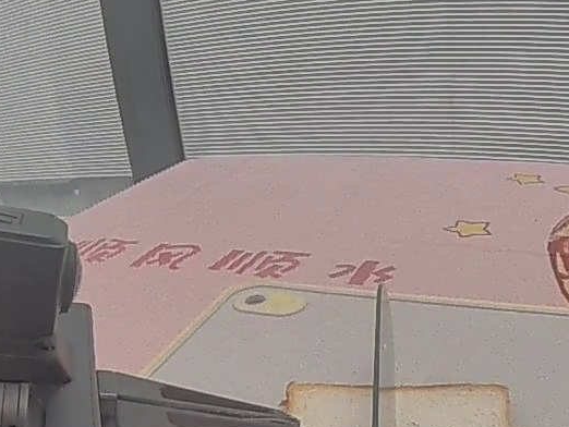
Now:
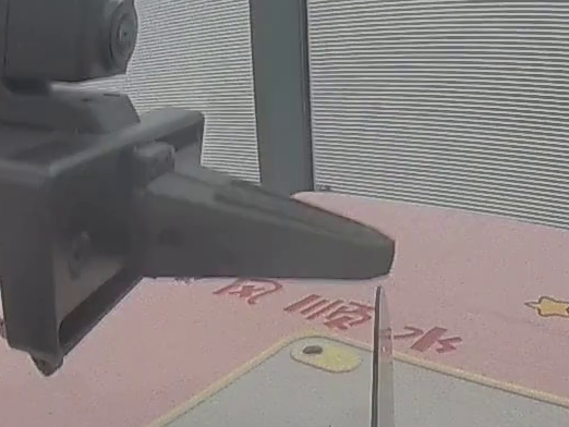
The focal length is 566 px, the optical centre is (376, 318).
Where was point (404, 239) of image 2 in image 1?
[308, 187]
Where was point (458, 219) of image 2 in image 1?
[354, 163]
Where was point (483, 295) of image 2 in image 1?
[402, 227]
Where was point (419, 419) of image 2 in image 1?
[382, 343]
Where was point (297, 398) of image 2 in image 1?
[255, 345]
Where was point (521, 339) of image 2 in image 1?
[451, 259]
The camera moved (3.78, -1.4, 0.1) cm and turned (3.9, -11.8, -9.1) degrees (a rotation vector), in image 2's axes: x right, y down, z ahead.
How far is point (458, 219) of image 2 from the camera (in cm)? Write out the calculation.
Match in image 1: (354, 163)
Lens distortion: small
Corrected for the turn = (354, 163) rotated by (-3.9, 11.8, 9.1) degrees = (492, 209)
Shift in x = 492 - 458 = 34 px
Pixels from centre = 492 - 376 = 116 px
Depth = (focal length * move right - pixels from centre * move ahead) / shift = (566 * 3.78 - 116 * 0.1) / 34 = (2139.48 - 11.6) / 34 = 2127.88 / 34 = 62.6 cm
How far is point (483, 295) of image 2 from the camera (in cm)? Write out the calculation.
Match in image 1: (402, 227)
Lens distortion: small
Corrected for the turn = (402, 227) rotated by (-3.9, 11.8, 9.1) degrees = (532, 279)
Shift in x = 532 - 483 = 49 px
Pixels from centre = 532 - 376 = 156 px
Depth = (focal length * move right - pixels from centre * move ahead) / shift = (566 * 3.78 - 156 * 0.1) / 49 = (2139.48 - 15.6) / 49 = 2123.88 / 49 = 43.3 cm
